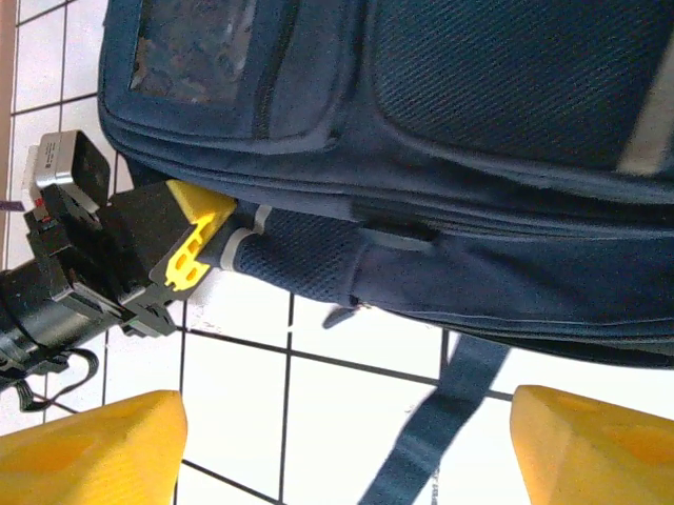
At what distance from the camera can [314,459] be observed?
0.256 meters

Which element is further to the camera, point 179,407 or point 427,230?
point 427,230

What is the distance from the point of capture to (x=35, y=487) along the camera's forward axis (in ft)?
0.184

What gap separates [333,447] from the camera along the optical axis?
0.249 m

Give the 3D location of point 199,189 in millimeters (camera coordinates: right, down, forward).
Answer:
(-79, -39, 240)

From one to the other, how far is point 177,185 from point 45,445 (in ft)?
0.612

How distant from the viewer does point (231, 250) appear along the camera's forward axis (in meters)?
0.229

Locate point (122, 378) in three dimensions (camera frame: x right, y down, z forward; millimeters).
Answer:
(-184, 104, 355)

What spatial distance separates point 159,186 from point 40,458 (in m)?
0.193

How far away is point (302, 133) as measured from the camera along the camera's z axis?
0.181m

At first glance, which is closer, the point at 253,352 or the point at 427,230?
the point at 427,230

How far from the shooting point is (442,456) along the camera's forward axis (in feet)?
0.708

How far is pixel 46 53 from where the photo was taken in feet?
1.416

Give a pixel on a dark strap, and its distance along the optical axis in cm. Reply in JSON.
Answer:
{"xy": [432, 421], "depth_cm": 21.9}

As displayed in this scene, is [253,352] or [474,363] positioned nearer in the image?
[474,363]

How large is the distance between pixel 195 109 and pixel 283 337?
0.145m

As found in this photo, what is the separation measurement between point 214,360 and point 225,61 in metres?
0.199

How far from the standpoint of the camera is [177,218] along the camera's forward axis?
0.230m
